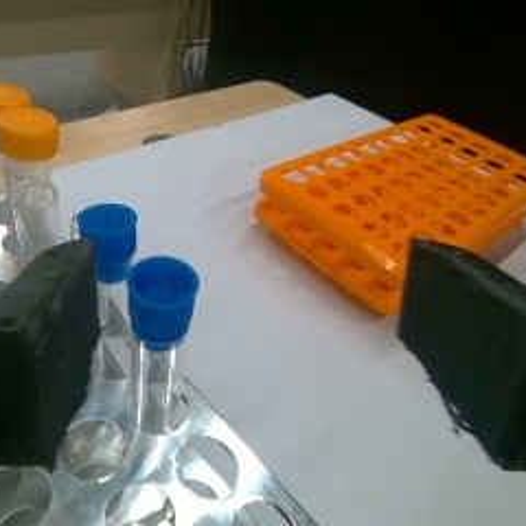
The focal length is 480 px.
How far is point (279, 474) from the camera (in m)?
0.214
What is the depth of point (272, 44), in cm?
137.8
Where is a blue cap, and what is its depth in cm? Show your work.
Pixel: (106, 222)
Edges: (107, 204), (107, 281)
Span in pixels = 281 - 204 = 77 px
Physical span ≈ 2.1 cm
Distance from the camera = focal length * physical span / span in pixels = 480 * 2.1 / 77 = 13.1 cm
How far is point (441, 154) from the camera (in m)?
0.386
